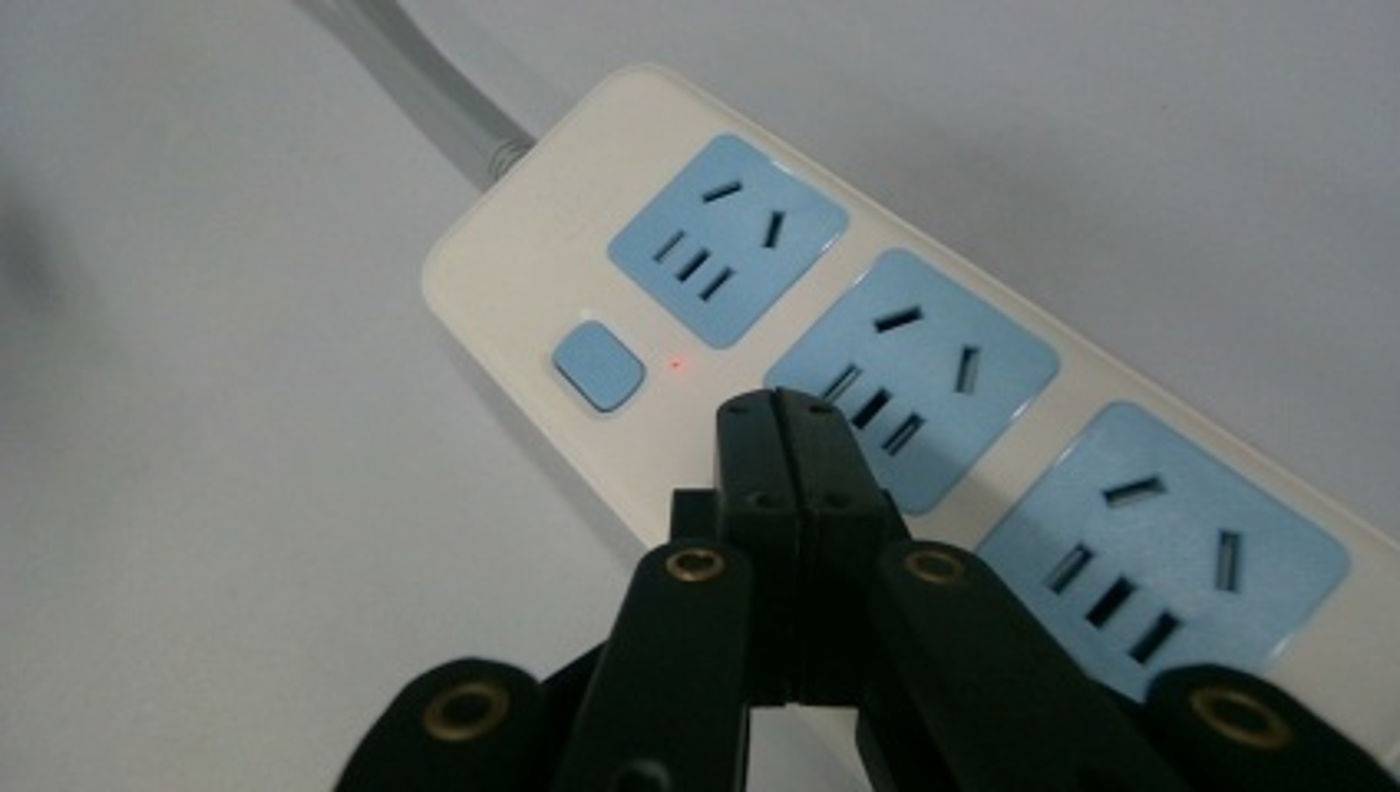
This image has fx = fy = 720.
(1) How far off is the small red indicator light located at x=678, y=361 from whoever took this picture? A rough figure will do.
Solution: Close to 5 in.
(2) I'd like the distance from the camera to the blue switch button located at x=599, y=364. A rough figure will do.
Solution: The depth is 5 in.
